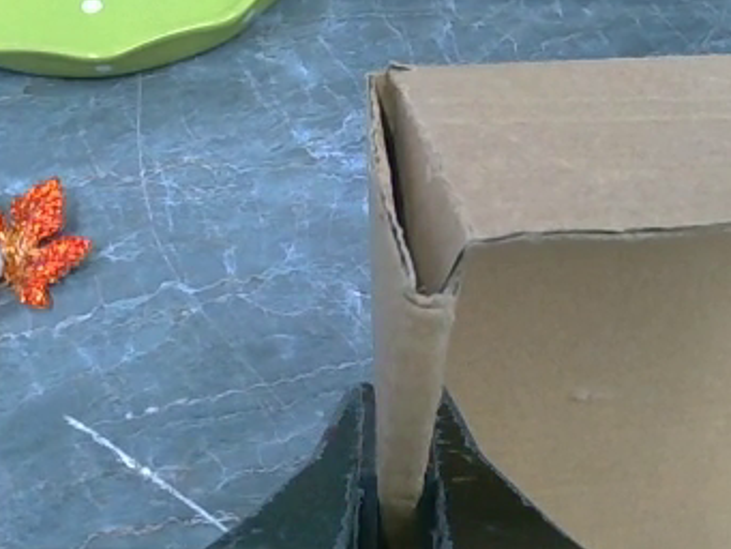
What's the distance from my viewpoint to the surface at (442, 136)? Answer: 10.7 centimetres
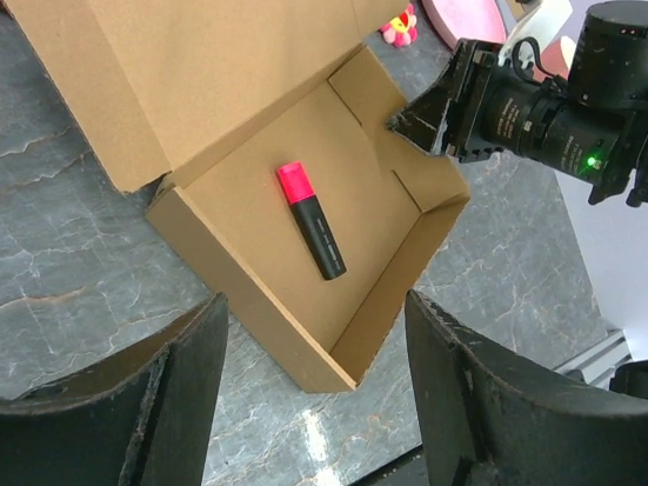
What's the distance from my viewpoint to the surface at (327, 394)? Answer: 37.5 centimetres
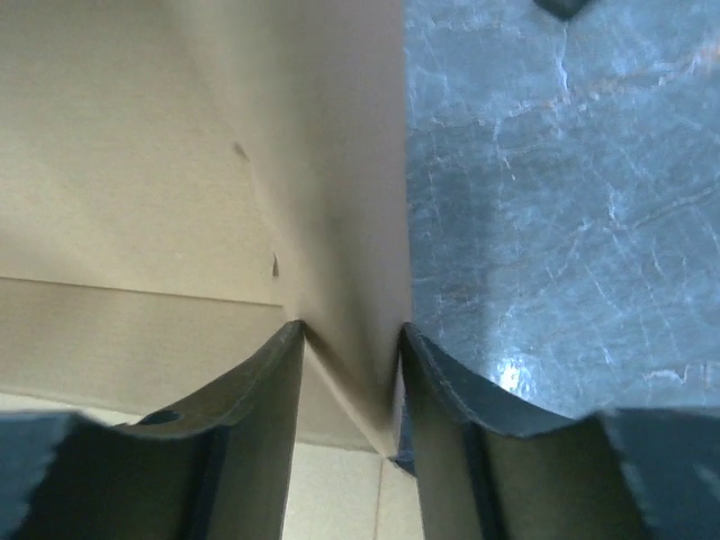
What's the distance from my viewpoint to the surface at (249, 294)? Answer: 21.5 centimetres
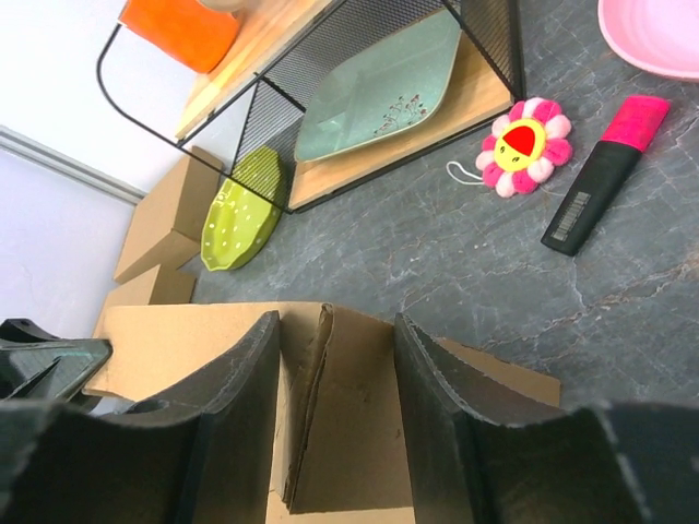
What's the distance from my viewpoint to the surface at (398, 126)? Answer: 40.3 centimetres
